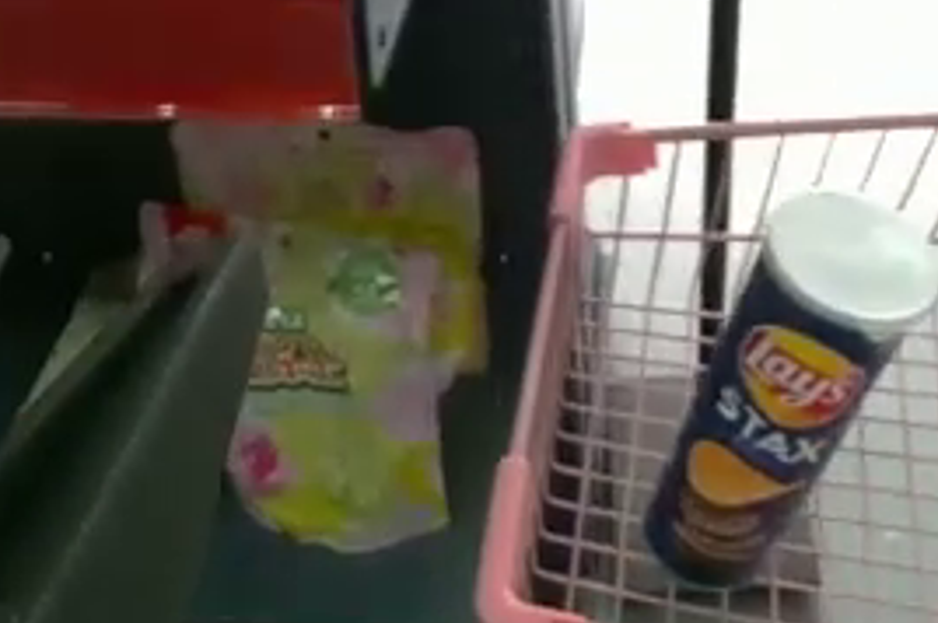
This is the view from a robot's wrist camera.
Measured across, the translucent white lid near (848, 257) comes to 0.07 m.
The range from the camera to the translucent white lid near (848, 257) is 0.42 m.
